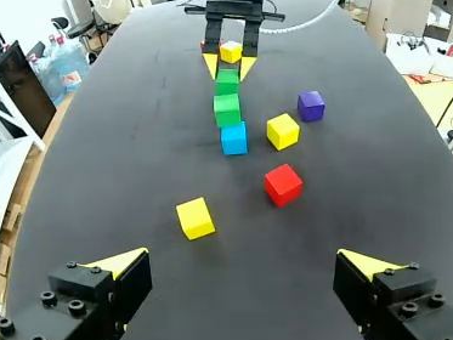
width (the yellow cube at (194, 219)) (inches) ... 1.3
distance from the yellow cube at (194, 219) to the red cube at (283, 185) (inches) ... 3.9
